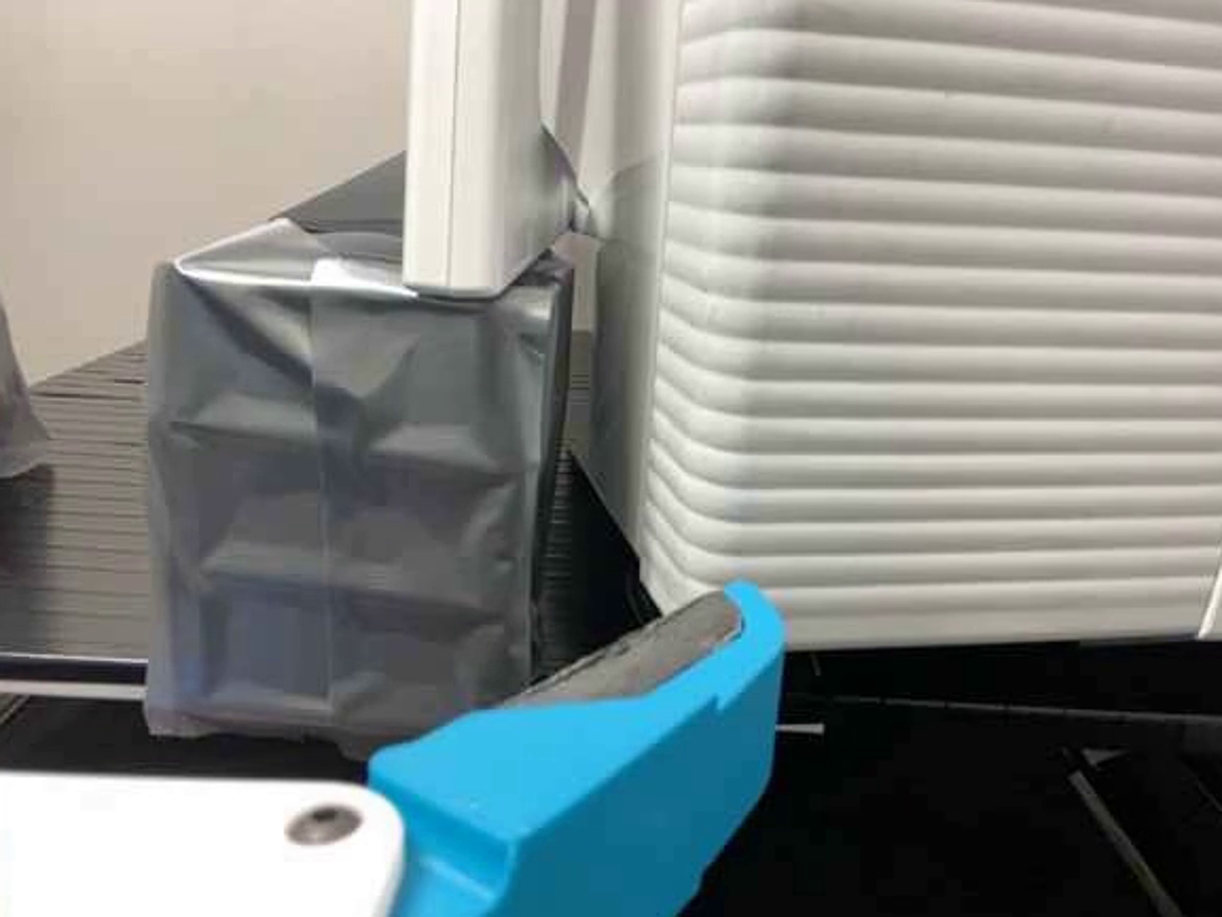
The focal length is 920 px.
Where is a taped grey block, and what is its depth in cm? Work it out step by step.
Pixel: (350, 513)
Edges: (148, 455), (547, 495)
Size in pixels = sqrt((547 - 148)^2 + (495 - 455)^2) = 401 px
Real size ≈ 8.9 cm
Distance = focal length * real size / size in pixels = 920 * 8.9 / 401 = 20.4 cm
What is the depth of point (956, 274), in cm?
17.9
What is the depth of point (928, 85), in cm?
16.7
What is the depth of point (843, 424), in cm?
18.7
